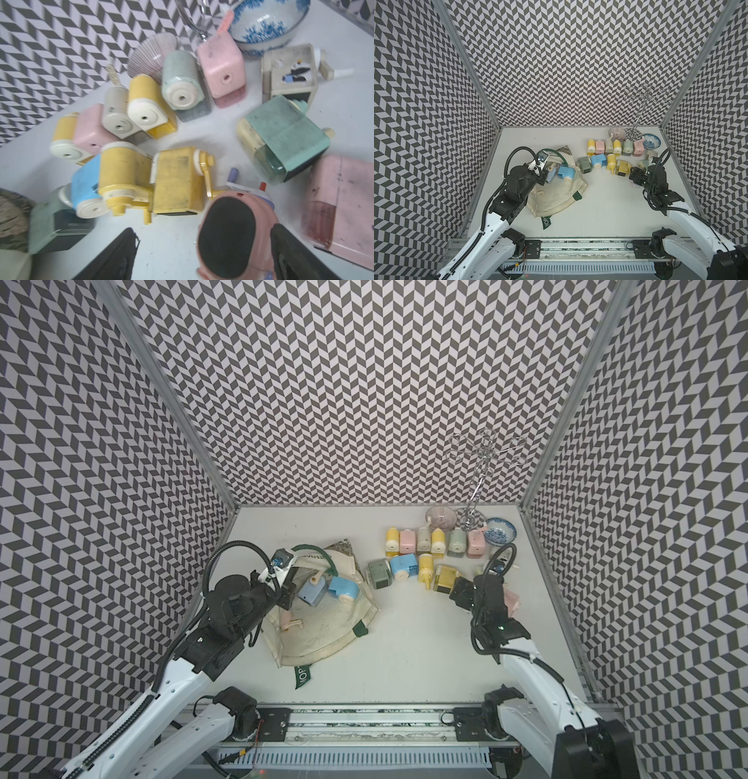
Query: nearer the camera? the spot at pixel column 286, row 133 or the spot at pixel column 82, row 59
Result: the spot at pixel column 286, row 133
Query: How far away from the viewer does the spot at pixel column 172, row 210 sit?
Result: 7.1 in
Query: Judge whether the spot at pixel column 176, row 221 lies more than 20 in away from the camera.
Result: no
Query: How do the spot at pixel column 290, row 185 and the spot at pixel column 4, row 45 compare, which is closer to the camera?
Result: the spot at pixel column 290, row 185
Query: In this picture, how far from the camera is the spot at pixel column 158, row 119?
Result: 9.9 in
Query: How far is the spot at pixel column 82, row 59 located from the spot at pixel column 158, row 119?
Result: 14.4 in
